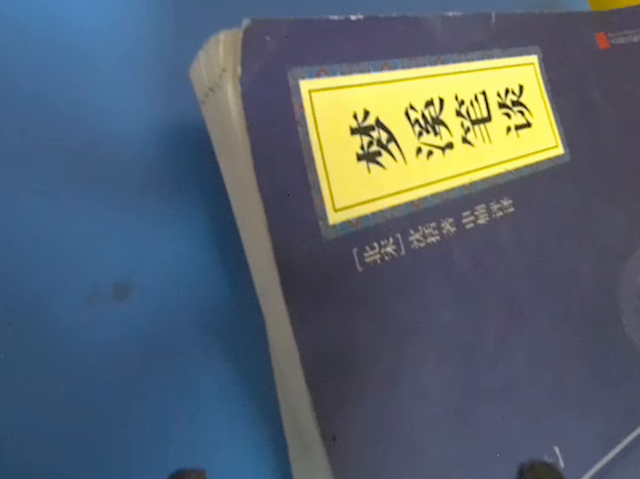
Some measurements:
(1) What is the depth value of the pale-yellow label located at (413, 134)? Round it. Reply in plain English.
Solution: From where the picture was taken, the pale-yellow label located at (413, 134) is about 14 centimeters away.
(2) How wide is the pale-yellow label located at (413, 134) from the gripper's point of view? Round it. Reply in plain English.
Solution: A gripper closing on the pale-yellow label located at (413, 134) needs an opening of about 3 centimeters.
